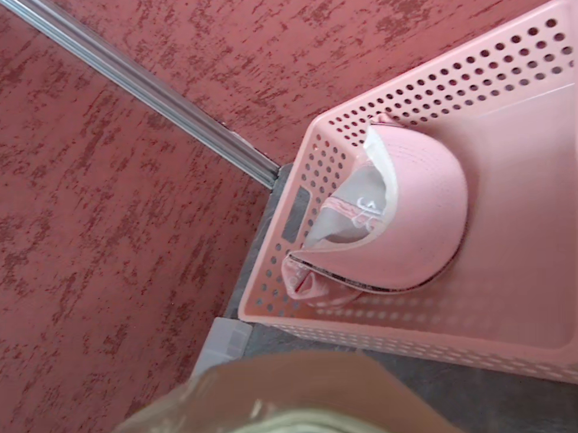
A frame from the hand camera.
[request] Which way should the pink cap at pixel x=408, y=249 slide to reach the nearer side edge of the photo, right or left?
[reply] Right
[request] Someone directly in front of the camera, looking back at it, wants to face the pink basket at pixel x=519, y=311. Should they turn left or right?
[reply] Left
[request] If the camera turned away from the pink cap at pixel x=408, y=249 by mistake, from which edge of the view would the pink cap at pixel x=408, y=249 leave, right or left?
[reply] Right
